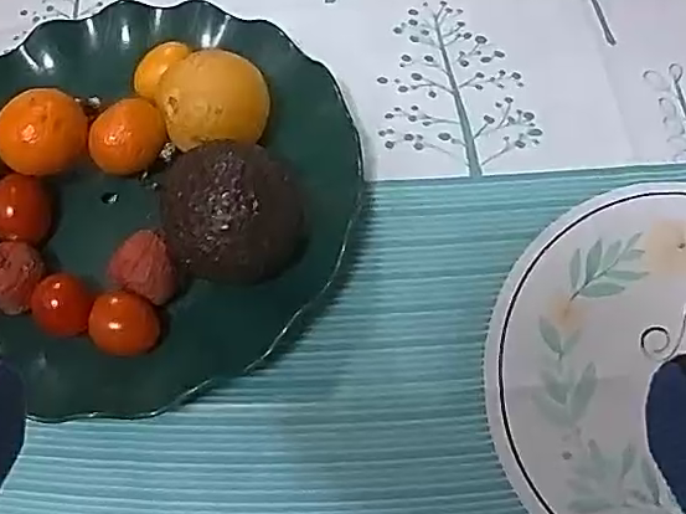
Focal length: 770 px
Would turning the camera right swing it toward or away from the dark avocado?
=> away from
To tow the dark avocado further from the centre of the photo, which side of it should the rope be tied to, left or right?
=> left
